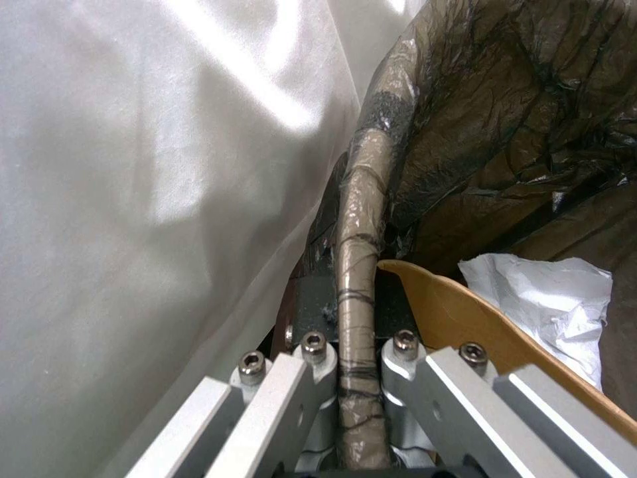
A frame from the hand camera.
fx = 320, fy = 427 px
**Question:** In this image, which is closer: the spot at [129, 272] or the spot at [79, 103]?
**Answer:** spot at [79, 103]

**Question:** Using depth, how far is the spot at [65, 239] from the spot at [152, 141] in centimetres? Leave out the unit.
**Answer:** 6.3

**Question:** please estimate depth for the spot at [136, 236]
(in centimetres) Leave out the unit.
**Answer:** 20.5

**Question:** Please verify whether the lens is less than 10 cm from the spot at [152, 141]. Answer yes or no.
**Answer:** no

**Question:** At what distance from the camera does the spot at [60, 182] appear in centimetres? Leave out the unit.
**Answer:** 16.2

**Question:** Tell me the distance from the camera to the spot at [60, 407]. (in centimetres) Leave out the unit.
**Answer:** 19.1

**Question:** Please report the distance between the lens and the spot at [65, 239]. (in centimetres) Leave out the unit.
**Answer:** 17.0

